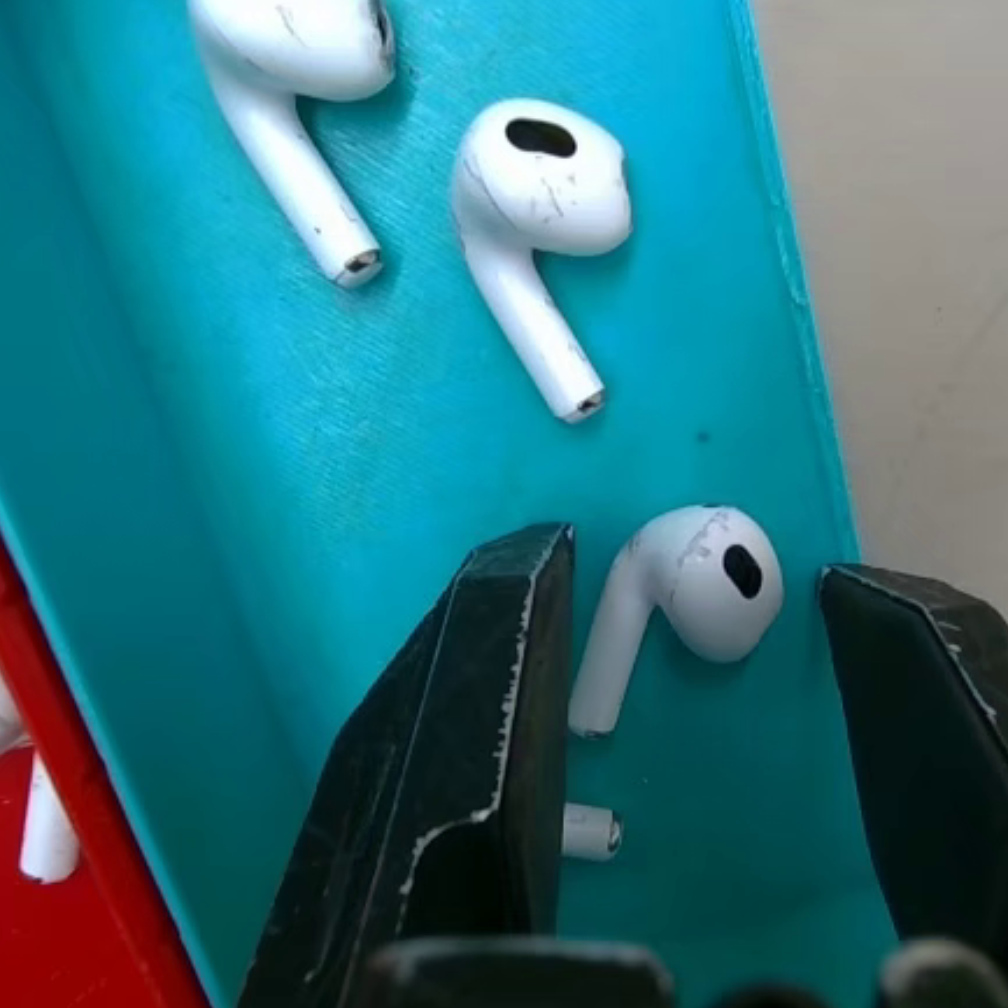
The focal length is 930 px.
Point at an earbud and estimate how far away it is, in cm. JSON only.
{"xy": [541, 175], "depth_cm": 8.7}
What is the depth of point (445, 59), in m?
0.094
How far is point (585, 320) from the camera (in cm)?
10.0
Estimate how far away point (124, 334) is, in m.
0.098
